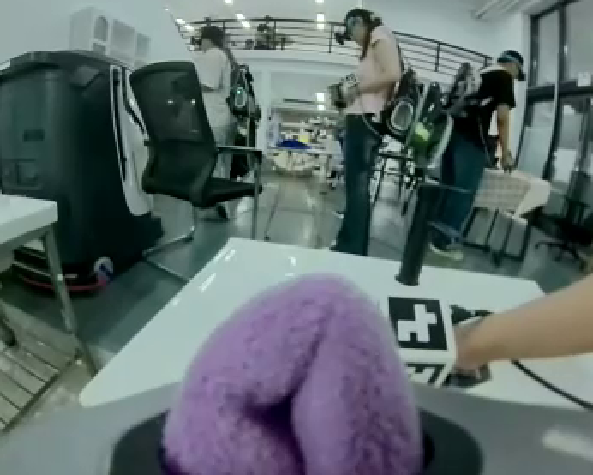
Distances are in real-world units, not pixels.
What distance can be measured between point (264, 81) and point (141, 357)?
5.925 meters

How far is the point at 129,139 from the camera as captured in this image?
3.537 ft

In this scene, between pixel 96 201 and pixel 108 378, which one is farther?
pixel 96 201

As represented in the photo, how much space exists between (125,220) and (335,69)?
541.9cm

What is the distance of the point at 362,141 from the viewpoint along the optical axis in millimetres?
1373

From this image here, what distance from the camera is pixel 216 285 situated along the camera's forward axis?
1.207 feet

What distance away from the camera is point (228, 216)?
218.7 centimetres

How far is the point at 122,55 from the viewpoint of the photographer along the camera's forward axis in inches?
76.85

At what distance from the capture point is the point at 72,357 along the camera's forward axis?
0.677 m

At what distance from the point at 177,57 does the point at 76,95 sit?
124.95 inches

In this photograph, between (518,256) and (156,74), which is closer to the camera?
(156,74)

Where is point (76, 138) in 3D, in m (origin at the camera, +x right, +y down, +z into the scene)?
(-0.869, -0.401, 0.797)

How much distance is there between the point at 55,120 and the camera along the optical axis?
711 millimetres

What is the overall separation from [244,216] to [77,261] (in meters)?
1.494

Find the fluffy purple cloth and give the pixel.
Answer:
(297,396)

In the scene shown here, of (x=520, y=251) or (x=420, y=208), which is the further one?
(x=520, y=251)

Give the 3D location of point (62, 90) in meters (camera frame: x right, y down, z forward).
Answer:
(-0.875, -0.565, 0.688)

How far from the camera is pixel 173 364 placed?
0.738 feet
